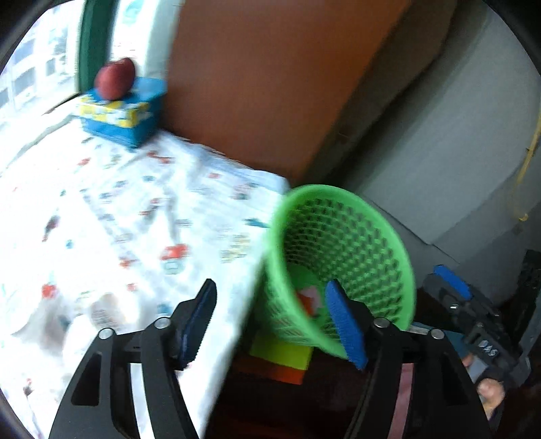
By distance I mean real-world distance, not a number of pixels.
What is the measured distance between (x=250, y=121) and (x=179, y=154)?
140 millimetres

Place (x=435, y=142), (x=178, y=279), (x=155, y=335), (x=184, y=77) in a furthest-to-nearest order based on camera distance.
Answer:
1. (x=435, y=142)
2. (x=184, y=77)
3. (x=178, y=279)
4. (x=155, y=335)

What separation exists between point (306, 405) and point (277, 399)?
9.2 cm

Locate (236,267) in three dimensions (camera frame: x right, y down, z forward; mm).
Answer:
(-41, 47, 252)

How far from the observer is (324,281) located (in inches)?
19.19

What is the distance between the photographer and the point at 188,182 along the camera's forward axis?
30.5cm

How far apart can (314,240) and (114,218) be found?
0.38 metres

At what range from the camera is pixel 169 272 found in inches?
8.81

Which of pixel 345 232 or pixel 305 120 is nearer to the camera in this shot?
pixel 305 120

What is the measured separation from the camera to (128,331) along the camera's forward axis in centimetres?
17.1

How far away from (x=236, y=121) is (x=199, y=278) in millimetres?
247

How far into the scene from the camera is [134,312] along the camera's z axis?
0.608 ft

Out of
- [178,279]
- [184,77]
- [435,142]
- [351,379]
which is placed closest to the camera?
[178,279]

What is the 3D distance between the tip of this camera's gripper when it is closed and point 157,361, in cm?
8.9

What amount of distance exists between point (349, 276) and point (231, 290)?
11.64 inches

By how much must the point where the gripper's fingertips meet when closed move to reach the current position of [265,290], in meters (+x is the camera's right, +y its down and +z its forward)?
(-0.006, 0.050, 0.150)

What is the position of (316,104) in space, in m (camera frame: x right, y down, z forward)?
(0.065, -0.175, 0.248)

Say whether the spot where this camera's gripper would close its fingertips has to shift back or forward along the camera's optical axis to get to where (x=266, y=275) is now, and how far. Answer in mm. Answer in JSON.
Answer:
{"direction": "forward", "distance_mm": 141}

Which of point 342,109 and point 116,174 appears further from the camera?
point 116,174

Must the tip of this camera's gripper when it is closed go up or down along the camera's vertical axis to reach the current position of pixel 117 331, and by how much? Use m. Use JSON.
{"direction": "down", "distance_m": 0.079}

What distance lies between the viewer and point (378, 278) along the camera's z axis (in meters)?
0.36

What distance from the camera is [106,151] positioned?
11.43 inches

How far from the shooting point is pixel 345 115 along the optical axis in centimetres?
26.5

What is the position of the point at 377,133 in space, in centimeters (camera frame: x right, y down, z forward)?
(33.0, -29.4, 52.9)

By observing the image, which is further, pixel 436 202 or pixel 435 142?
pixel 436 202

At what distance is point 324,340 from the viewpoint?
183 millimetres

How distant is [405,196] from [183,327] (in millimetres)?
652
